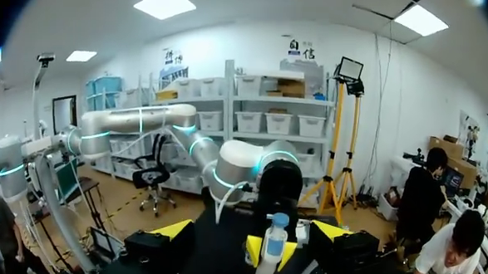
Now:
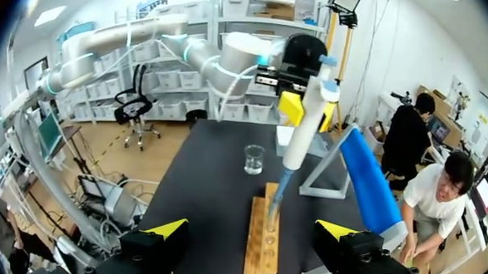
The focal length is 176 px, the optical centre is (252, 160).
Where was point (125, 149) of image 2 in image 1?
[140, 211]
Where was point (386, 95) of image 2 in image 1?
[399, 159]
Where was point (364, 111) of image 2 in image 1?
[378, 178]
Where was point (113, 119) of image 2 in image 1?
[131, 179]
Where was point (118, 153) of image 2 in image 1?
[133, 213]
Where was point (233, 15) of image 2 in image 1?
[247, 93]
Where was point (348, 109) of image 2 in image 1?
[362, 180]
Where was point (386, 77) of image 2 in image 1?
[398, 138]
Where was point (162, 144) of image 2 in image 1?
[177, 214]
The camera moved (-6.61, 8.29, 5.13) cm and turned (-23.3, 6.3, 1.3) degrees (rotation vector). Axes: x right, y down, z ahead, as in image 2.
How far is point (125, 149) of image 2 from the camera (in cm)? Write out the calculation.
In image 1: (140, 211)
Lens distortion: too large to triangulate
Depth ≈ 181.6 cm
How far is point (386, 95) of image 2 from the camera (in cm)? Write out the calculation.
In image 1: (399, 159)
Lens distortion: too large to triangulate
Depth ≈ 170.8 cm
